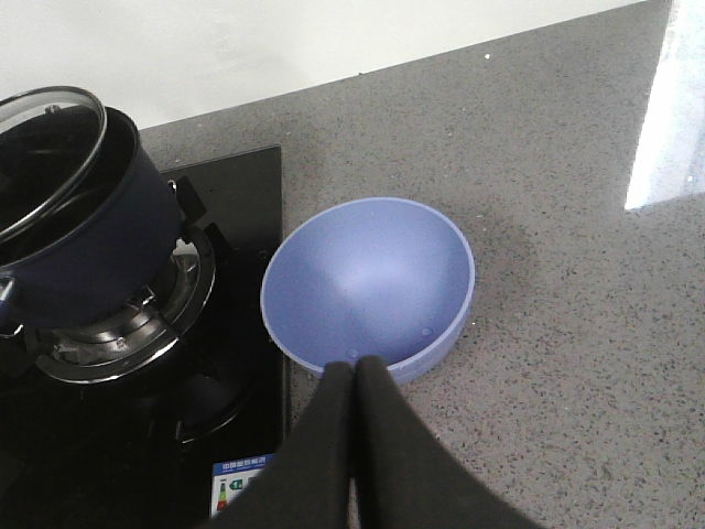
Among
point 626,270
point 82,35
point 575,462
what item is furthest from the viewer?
point 82,35

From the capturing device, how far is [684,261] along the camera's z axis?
404mm

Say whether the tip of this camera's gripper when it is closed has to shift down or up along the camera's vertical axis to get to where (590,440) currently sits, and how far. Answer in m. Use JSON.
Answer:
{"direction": "down", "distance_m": 0.085}

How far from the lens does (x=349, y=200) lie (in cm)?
52.6

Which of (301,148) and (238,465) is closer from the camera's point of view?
(238,465)

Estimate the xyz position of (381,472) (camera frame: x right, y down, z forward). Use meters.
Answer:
(0.003, 0.030, 0.074)

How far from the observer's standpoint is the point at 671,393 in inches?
13.59

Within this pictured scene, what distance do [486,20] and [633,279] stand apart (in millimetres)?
386

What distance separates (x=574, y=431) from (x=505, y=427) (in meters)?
0.042

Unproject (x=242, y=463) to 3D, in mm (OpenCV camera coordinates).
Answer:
(-79, 145, 374)

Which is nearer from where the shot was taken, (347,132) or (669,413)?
(669,413)

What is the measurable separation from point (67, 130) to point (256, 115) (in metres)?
0.267

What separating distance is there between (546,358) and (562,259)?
8.9 cm

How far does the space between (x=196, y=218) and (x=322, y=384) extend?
1.509 feet

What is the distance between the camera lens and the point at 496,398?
370 millimetres

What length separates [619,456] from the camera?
328 millimetres

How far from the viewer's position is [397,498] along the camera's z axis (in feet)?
0.218

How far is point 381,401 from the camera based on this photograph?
93mm

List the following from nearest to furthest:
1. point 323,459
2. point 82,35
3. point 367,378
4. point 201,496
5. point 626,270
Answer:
point 323,459 → point 367,378 → point 201,496 → point 626,270 → point 82,35

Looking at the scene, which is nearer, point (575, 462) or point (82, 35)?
point (575, 462)

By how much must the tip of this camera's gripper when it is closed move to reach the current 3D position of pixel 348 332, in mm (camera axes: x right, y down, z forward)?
(-7, 31, 307)

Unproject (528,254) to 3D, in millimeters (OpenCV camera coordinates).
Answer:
(139, 1, 439)

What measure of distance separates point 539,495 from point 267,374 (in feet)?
0.681

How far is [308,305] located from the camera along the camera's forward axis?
1.374ft

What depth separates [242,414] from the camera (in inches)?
15.70

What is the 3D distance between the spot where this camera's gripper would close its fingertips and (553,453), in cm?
26.9

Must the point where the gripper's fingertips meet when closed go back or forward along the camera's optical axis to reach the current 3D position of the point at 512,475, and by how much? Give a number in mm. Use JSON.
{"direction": "forward", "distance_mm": 218}
